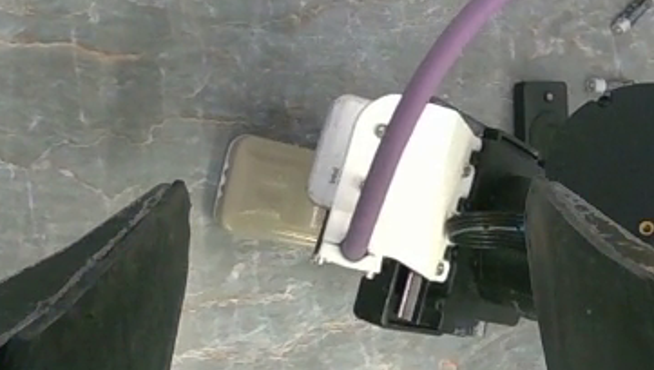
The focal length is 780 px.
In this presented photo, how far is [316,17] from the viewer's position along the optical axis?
419mm

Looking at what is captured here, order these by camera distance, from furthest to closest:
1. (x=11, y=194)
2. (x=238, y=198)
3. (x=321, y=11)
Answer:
(x=321, y=11)
(x=238, y=198)
(x=11, y=194)

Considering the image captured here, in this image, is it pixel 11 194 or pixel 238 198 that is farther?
pixel 238 198

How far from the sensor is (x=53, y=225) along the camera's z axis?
0.366 metres

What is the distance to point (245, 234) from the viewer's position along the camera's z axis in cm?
39.5

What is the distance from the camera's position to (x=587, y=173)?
0.764 feet

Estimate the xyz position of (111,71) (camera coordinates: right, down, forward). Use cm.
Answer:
(-10.2, -5.4, 37.1)

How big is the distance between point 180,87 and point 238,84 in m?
0.031

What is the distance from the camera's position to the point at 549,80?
0.501m

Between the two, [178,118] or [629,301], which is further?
[178,118]

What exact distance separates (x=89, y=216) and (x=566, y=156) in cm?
22.9

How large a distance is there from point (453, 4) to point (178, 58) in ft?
0.572

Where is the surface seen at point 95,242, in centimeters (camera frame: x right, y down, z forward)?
(-3.4, 0.8, 11.8)

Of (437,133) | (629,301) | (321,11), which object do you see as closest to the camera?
(629,301)

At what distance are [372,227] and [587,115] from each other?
0.255 feet

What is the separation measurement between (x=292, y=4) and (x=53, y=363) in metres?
0.343

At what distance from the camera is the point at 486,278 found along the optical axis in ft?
1.051

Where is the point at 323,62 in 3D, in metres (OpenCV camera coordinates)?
(-0.002, -0.067, 0.423)

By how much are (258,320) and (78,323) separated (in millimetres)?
326

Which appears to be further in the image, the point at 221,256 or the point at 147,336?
the point at 221,256

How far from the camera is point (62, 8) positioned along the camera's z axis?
35.8 centimetres

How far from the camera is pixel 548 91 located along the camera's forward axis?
0.484 metres

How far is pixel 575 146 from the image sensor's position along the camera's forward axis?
9.43 inches
